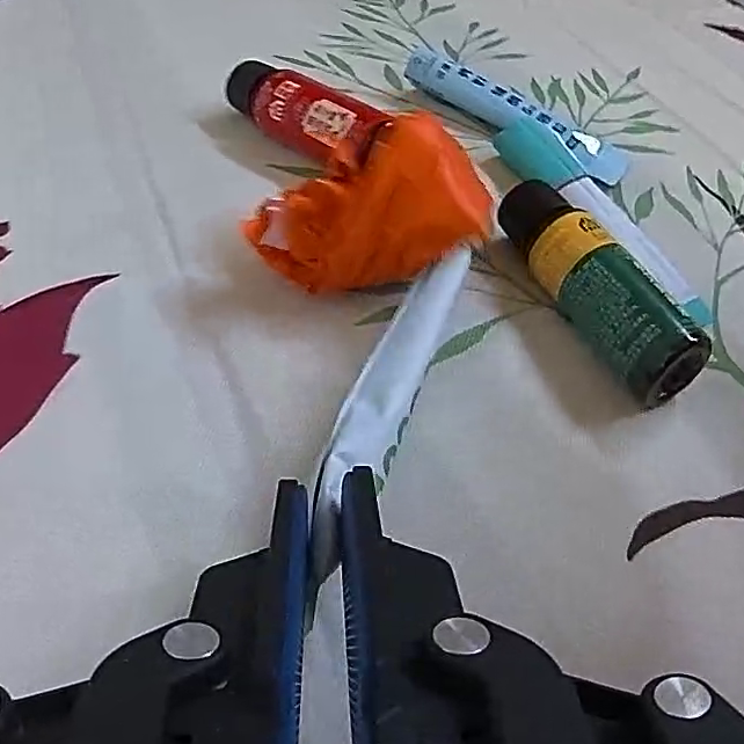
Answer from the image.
Query: Distance of the orange wrapper at <373, 223> relative to the blue-white tube at <431, 71>?
Result: 10.5 cm
Query: How wide must the gripper open to fit around the orange wrapper at <373, 223>?
Result: 3.4 cm
Query: Who's farther from the camera here, the orange wrapper at <373, 223> or the blue-white tube at <431, 71>?
Result: the blue-white tube
Query: The orange wrapper at <373, 223> — how long is it?
Result: 5.5 cm
